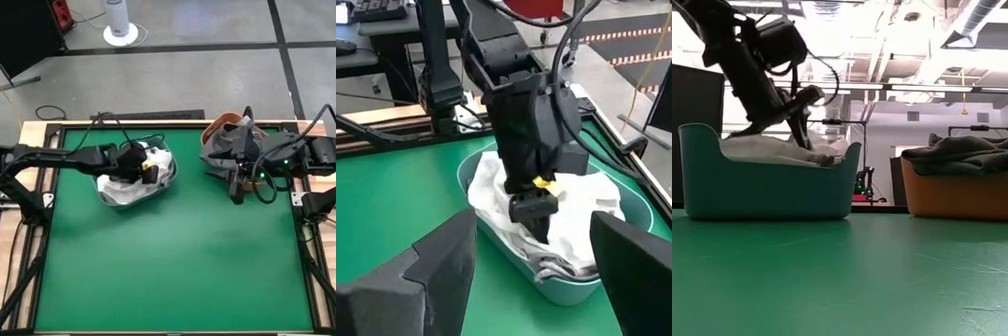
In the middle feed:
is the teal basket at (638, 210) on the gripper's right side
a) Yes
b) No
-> a
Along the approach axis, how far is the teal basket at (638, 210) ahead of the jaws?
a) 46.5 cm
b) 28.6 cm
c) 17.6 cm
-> b
